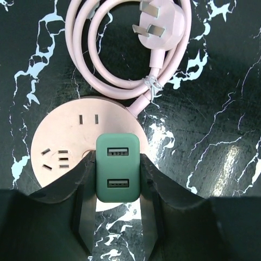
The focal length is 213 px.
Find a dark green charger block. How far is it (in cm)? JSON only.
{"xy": [117, 168], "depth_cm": 12.6}
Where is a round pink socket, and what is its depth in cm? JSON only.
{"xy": [64, 138], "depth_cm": 17.1}
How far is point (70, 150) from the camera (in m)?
0.17
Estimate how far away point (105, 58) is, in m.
0.19
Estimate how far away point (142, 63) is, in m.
0.19
